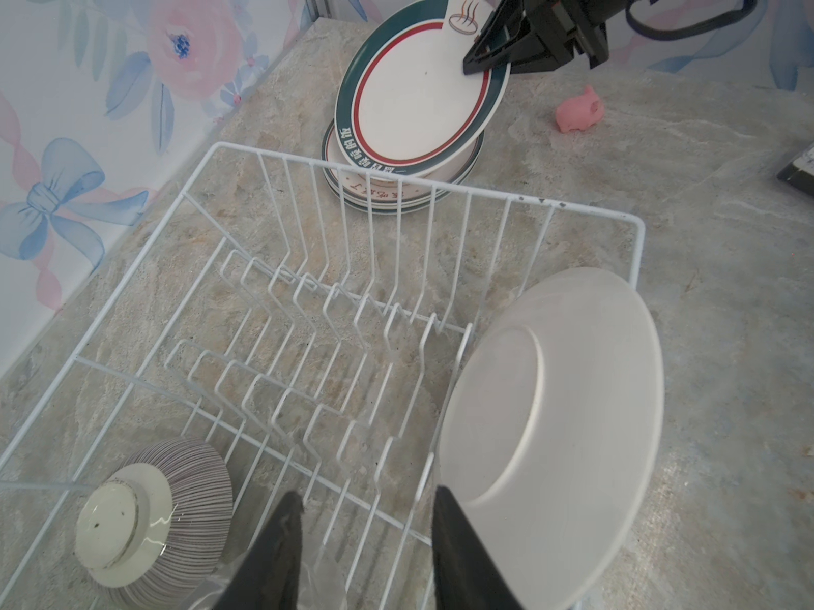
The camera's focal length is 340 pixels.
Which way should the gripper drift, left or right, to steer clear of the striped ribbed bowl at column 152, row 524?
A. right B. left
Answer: A.
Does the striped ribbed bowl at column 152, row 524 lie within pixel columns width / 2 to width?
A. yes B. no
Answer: B.
